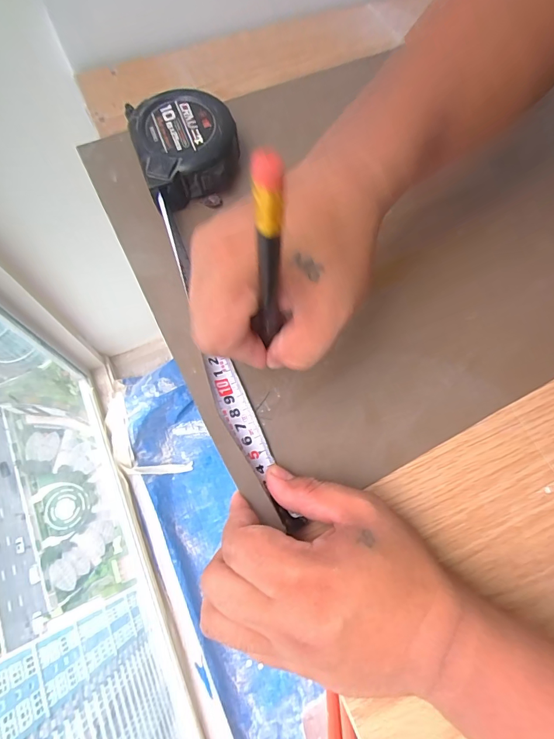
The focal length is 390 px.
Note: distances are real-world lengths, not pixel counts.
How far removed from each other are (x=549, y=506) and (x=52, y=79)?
1.971 feet

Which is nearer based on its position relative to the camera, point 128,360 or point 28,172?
point 28,172

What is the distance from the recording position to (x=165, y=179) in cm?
29.4

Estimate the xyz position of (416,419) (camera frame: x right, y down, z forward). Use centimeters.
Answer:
(9.6, 3.4, 26.8)

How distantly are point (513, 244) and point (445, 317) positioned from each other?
0.095 m

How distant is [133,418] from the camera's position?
841 mm

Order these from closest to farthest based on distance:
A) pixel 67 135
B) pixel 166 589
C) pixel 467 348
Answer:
pixel 467 348, pixel 67 135, pixel 166 589

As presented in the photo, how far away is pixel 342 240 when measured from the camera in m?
0.175

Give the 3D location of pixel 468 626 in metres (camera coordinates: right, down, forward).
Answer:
(0.086, 0.114, 0.176)

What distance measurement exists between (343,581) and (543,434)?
187 millimetres

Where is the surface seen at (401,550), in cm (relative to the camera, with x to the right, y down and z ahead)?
(6.0, 8.7, 19.1)

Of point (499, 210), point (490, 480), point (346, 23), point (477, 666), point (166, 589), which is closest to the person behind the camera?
point (477, 666)

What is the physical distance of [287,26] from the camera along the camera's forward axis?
1.333ft

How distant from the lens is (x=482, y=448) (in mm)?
265

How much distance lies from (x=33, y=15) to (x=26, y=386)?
0.607m

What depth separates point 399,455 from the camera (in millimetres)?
260

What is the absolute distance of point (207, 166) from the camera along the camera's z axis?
0.983 ft

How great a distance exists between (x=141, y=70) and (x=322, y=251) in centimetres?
36.0

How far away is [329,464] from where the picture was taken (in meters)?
0.255

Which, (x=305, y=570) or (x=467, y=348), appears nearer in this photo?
(x=305, y=570)

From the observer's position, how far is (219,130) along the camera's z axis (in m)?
0.300

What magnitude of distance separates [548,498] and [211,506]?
0.692 meters

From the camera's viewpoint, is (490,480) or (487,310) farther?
(487,310)
